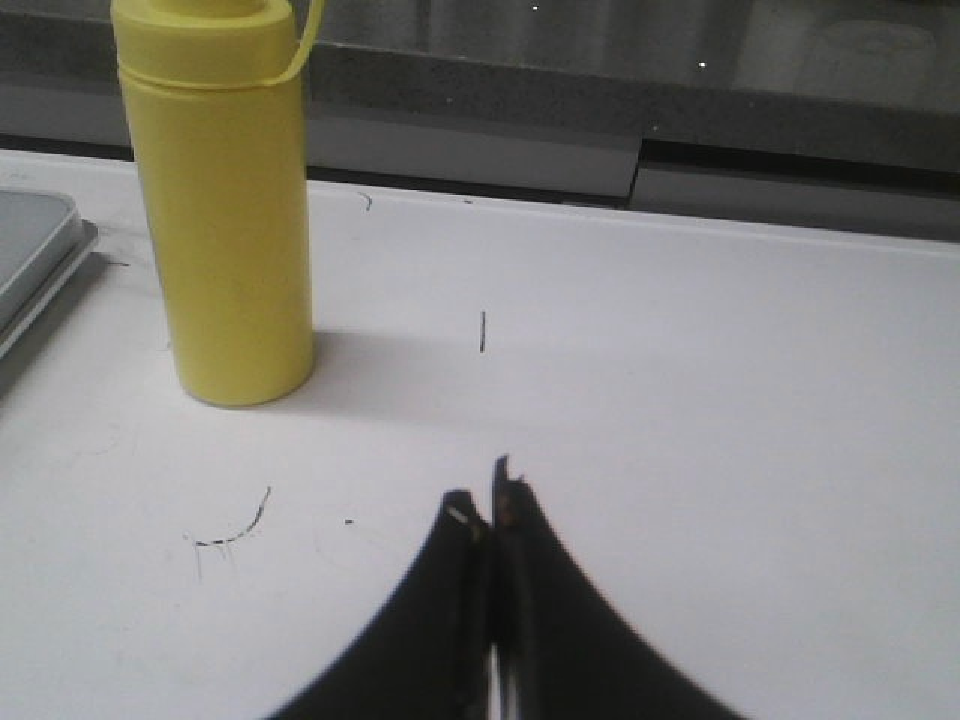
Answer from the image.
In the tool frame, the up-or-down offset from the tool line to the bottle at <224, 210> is 2.1 cm up.
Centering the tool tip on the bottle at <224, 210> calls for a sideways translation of 9.6 cm to the left.
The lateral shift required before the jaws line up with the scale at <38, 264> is 21.2 cm to the left.
